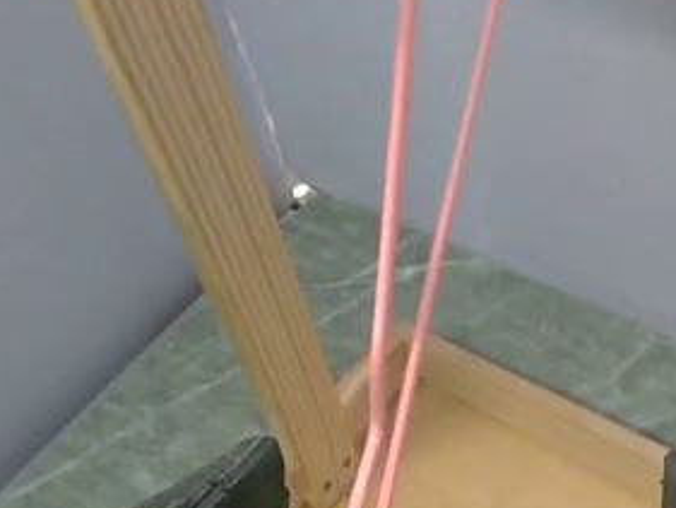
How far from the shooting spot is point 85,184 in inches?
29.51

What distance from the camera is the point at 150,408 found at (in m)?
0.759

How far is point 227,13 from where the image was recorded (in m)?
0.802

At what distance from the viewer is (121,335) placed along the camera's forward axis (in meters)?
0.826

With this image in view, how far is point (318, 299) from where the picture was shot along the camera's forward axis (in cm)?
79.8

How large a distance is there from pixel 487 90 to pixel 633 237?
0.479 feet

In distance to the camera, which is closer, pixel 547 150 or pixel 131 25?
pixel 131 25

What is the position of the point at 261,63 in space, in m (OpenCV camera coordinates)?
(-0.060, -0.156, 0.826)

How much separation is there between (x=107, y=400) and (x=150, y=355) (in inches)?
1.96

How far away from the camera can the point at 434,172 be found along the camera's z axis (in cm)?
76.4

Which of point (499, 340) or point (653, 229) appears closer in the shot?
point (653, 229)

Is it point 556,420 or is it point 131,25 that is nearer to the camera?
point 131,25

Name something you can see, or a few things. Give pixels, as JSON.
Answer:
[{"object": "hanging pink hanger", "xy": [369, 499]}]

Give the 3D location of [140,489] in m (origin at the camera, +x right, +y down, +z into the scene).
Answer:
(-0.141, 0.172, 0.708)

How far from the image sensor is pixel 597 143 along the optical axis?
2.037 ft

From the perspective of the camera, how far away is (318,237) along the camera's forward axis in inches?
33.36

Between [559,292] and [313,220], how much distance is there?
0.236m

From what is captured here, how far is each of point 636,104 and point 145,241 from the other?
41.9cm
